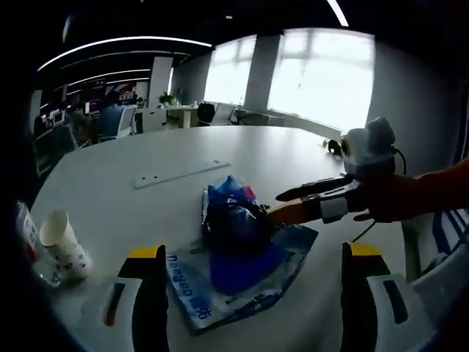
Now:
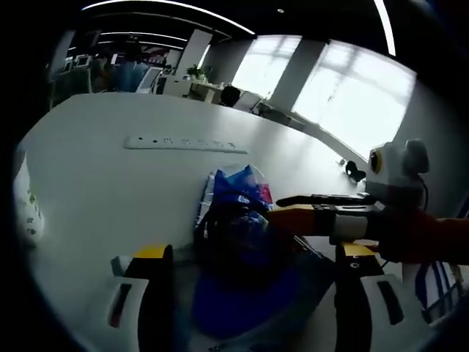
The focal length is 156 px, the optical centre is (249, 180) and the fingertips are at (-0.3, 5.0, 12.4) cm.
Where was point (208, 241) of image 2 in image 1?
[212, 232]
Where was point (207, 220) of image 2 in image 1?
[207, 221]
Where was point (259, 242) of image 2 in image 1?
[248, 225]
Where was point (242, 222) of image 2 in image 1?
[231, 215]
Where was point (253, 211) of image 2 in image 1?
[237, 206]
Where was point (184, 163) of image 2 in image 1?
[182, 187]
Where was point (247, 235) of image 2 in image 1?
[237, 223]
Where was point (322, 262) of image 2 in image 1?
[303, 229]
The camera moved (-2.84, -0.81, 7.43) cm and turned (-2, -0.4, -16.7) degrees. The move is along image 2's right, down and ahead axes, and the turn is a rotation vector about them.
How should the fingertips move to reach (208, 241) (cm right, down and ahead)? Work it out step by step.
Same point in image 1: (212, 232)
Lens distortion: small
With the camera's turn undone = (212, 232) rotated by (2, 0.4, 16.7) degrees = (201, 214)
Parallax in y = 214 − 241 = -27 px
Pixels from centre = 214 − 180 = 34 px
Depth = (focal length × move down − pixels from centre × move ahead) / parallax = (156 × (-0.81) − 34 × 7.43) / (-27) = (-126.36 − 252.62) / (-27) = -378.98 / (-27) = 14.0 cm
Right of the camera ≈ -3.9 cm
Down from the camera ≈ 5.9 cm
Offset = (right, down, depth) − fingertips = (-3.9, 5.9, 14.0) − (-0.3, 5.0, 12.4) = (-3.6, 0.9, 1.6) cm
Would closing now pinch that exact spot? no
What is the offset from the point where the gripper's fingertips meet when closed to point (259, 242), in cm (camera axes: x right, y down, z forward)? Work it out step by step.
Same point in image 1: (248, 225)
Lens distortion: too large to triangulate
Depth by eye ≈ 14.7 cm
Right of the camera ≈ 1.1 cm
Down from the camera ≈ 6.2 cm
Offset = (right, down, depth) − fingertips = (1.1, 6.2, 14.7) − (-0.3, 5.0, 12.4) = (1.4, 1.2, 2.3) cm
Would closing now pinch that exact spot? no
